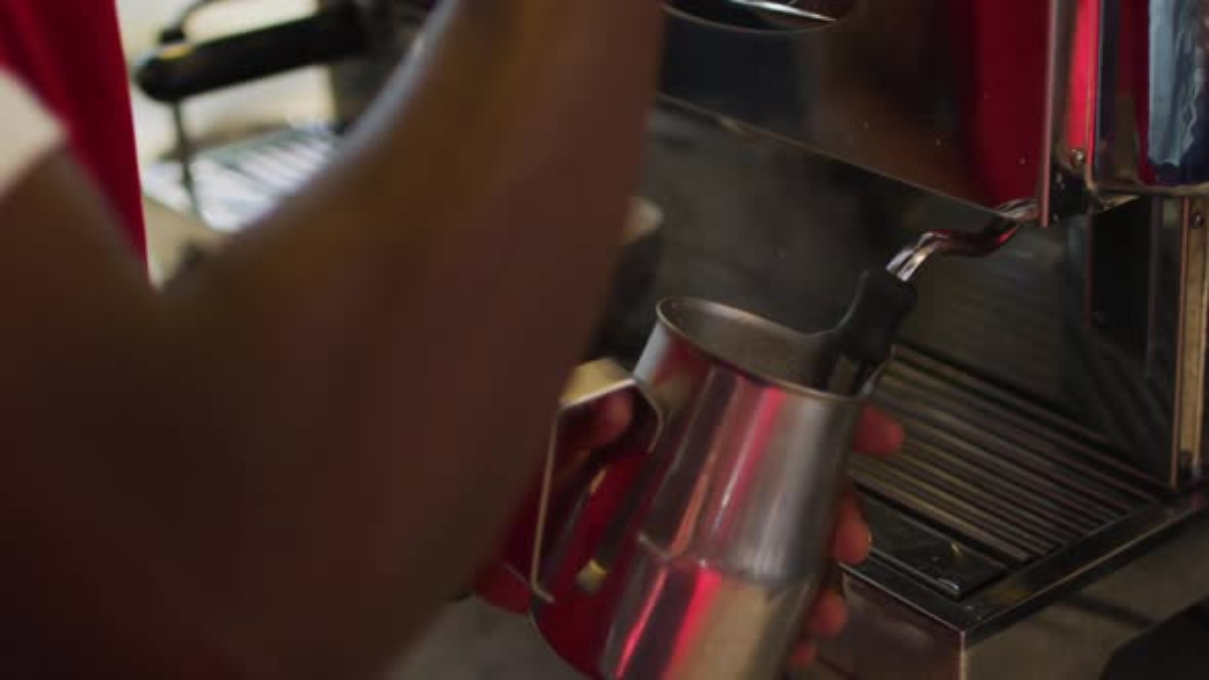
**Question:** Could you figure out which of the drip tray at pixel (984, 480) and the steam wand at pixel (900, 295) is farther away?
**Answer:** The drip tray is deeper.

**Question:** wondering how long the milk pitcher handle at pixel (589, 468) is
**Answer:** It measures roughly 11.7 centimeters.

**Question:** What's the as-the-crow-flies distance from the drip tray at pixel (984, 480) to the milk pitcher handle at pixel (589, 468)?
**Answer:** ~38.3 centimeters

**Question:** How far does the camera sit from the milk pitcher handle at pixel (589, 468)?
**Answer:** Roughly 111.3 centimeters from the viewpoint.

